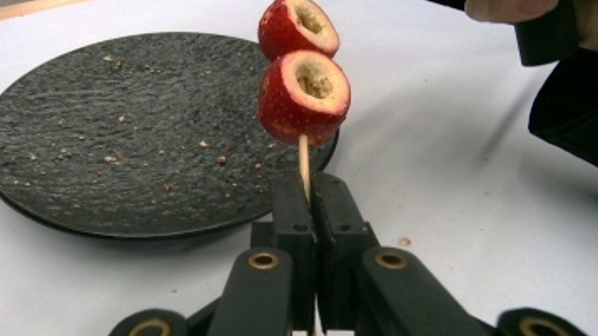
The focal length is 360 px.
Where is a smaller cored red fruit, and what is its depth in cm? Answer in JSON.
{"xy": [304, 92], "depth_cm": 9.8}
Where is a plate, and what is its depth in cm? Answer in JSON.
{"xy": [127, 149], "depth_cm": 21.2}
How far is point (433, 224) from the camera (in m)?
0.201
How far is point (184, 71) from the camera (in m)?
0.275
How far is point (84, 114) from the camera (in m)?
0.229
